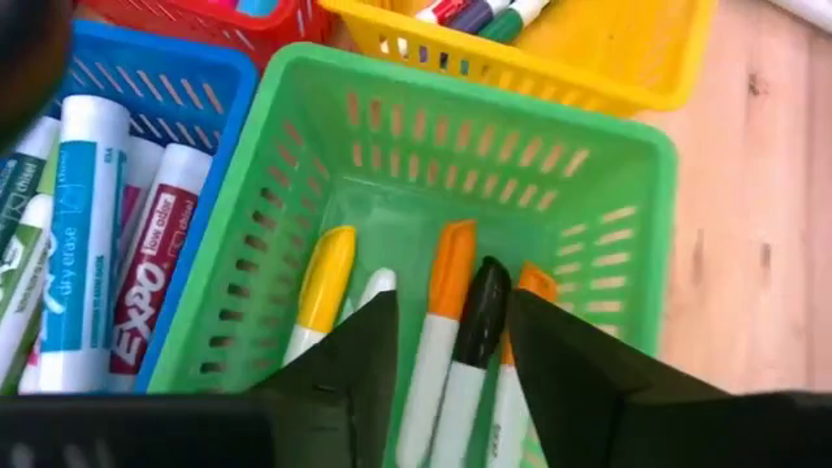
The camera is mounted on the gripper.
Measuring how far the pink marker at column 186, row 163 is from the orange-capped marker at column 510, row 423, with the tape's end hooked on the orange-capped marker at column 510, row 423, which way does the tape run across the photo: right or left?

Left

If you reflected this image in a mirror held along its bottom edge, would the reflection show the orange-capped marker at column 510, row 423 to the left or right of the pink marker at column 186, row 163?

Right

